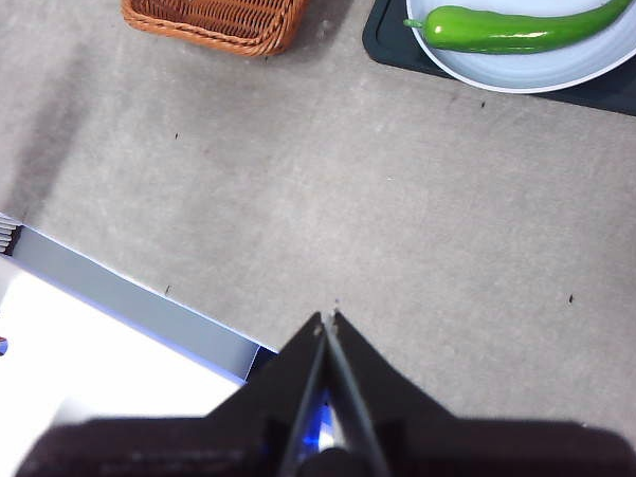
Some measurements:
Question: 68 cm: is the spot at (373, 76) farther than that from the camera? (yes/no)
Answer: no

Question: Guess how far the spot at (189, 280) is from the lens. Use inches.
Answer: It's roughly 18.0 in from the lens.

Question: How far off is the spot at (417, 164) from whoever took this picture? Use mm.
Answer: Around 398 mm.

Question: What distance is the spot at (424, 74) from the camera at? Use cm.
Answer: Approximately 41.1 cm.

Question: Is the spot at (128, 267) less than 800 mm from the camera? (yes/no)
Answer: yes

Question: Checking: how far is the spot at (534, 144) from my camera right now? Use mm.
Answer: 368 mm.

